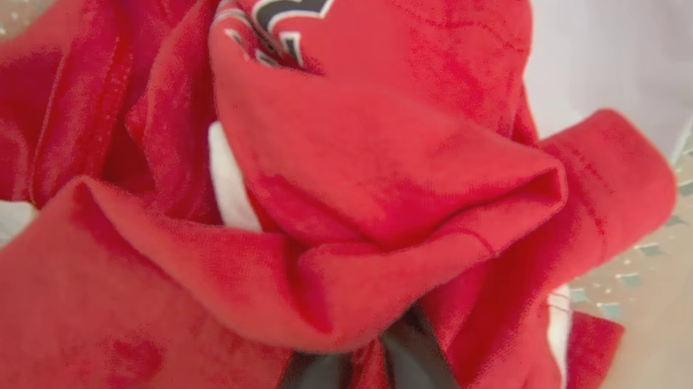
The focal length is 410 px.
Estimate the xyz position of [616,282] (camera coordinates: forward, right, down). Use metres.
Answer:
(0.131, 0.092, 0.030)

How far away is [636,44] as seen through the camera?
0.457ft

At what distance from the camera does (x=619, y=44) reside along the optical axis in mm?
142

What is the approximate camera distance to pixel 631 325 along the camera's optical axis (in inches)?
4.72

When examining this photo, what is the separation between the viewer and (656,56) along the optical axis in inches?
5.37

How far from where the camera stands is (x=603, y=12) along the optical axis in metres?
0.14

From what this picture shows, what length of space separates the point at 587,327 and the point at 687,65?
0.301 ft

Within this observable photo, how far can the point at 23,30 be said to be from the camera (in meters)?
0.14

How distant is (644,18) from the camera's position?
134mm

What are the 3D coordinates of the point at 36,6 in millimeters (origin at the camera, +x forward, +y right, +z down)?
(144, -106, -65)

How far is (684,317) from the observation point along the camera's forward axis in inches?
4.28

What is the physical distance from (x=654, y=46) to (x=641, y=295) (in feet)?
0.28

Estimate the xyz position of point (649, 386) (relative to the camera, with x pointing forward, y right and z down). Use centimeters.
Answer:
(10.6, 8.7, 5.5)

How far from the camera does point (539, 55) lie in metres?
0.15
